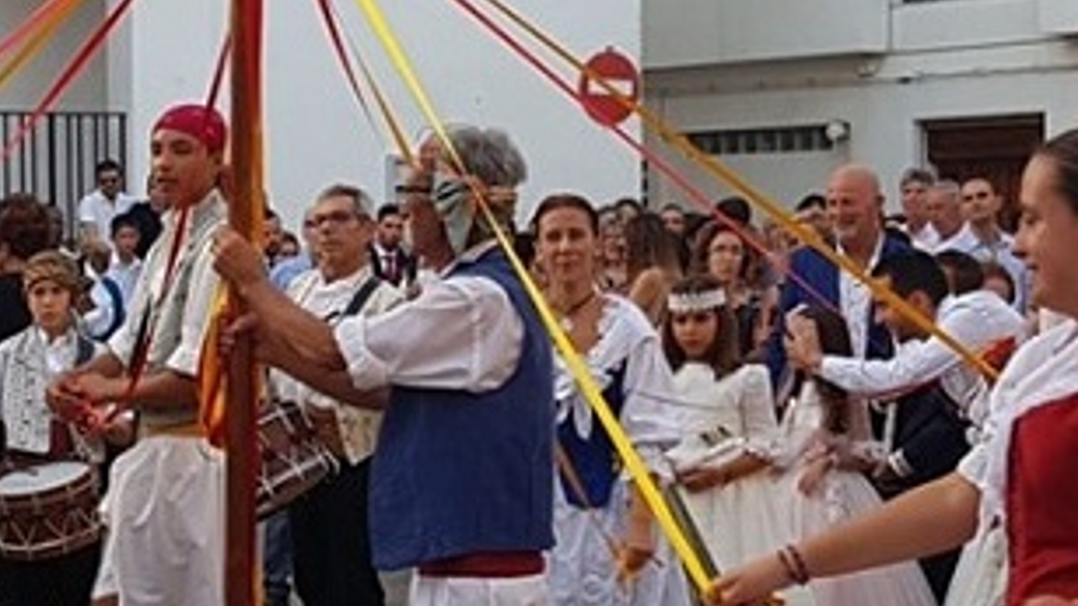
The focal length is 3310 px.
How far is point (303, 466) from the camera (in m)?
10.125
